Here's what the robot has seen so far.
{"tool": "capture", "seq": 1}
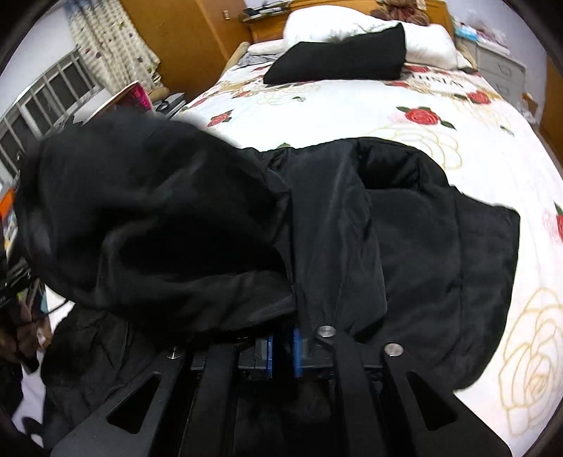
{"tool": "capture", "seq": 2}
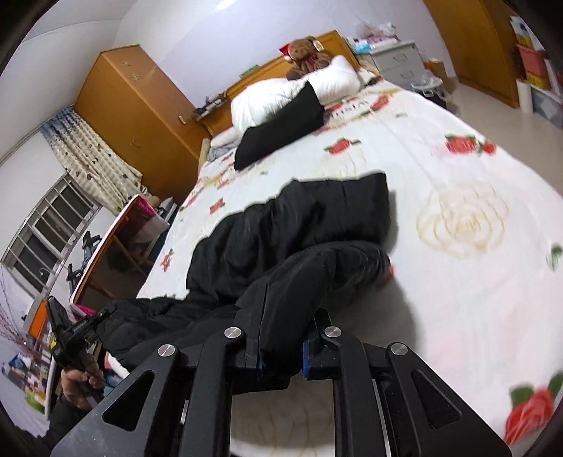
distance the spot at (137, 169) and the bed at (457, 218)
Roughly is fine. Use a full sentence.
The 3D distance between the spot at (137, 169) and the bed at (457, 218) comes to 222 cm.
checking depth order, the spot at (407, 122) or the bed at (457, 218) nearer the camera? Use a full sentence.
Comparing the spot at (407, 122) and the bed at (457, 218), the smaller distance from the camera belongs to the bed at (457, 218).
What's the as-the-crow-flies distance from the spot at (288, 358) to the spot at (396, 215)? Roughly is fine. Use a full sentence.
From the spot at (288, 358) to the spot at (396, 215) it is 37 cm.
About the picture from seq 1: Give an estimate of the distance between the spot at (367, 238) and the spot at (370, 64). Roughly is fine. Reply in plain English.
Straight-line distance, the spot at (367, 238) to the spot at (370, 64): 68 cm.
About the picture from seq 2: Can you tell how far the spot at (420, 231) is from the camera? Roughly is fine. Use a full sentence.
In camera coordinates, the spot at (420, 231) has a depth of 30 cm.
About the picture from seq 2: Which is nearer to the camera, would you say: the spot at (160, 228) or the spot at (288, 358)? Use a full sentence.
Weighing the spot at (160, 228) against the spot at (288, 358) for camera distance, the nearer is the spot at (288, 358).
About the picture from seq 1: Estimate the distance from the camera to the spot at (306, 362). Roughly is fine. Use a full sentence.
From the lens, the spot at (306, 362) is about 7 cm away.
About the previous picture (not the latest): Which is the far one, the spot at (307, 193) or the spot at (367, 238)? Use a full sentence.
As for the spot at (307, 193) and the spot at (367, 238), the farther away is the spot at (307, 193).
